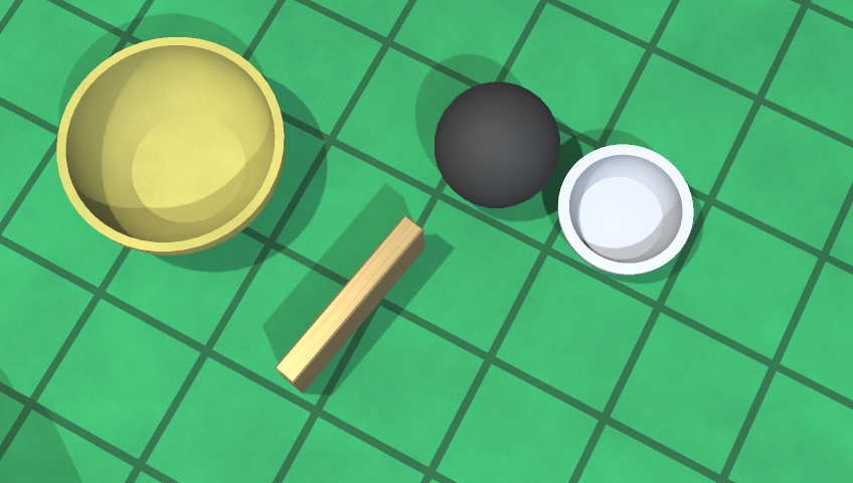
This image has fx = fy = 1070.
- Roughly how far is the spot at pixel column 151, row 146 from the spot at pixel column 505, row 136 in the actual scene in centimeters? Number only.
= 17
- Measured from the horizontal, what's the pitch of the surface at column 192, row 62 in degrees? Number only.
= 72
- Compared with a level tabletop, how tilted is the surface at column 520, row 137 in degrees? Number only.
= 22
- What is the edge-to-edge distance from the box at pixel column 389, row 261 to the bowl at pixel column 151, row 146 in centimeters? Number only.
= 5
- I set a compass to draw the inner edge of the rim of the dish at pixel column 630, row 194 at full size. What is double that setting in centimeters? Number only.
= 5
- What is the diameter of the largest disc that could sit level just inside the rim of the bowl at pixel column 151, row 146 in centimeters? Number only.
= 9
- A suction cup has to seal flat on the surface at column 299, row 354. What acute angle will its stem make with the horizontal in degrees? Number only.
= 90
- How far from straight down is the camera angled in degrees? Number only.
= 15
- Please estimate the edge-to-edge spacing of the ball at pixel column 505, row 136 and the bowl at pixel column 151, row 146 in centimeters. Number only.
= 7
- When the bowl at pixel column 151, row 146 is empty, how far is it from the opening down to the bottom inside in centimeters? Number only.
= 4
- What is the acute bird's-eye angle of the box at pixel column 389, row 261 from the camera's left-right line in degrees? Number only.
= 51
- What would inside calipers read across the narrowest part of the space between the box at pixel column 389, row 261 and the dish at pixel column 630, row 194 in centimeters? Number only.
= 6
